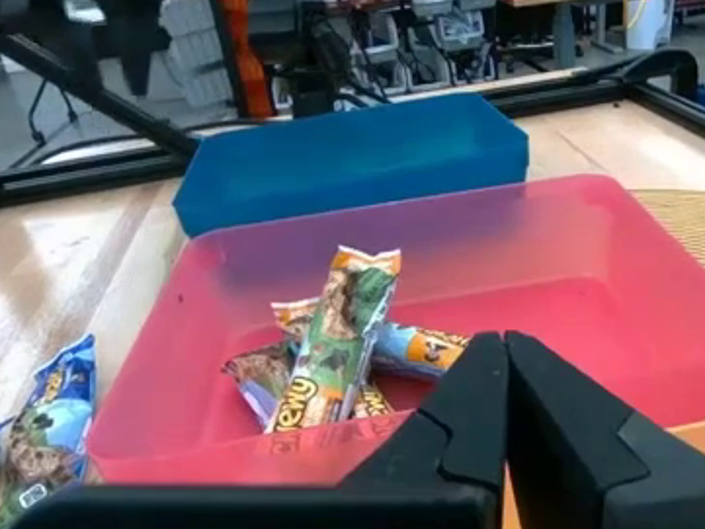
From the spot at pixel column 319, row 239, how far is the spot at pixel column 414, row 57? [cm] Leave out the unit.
202.1
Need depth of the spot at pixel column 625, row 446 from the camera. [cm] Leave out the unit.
6.1
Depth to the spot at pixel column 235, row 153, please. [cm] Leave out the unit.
58.4
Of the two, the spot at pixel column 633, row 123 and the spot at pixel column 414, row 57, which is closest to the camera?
spot at pixel column 633, row 123
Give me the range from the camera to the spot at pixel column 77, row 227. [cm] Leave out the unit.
61.4
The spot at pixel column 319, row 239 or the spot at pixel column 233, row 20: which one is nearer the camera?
spot at pixel column 319, row 239
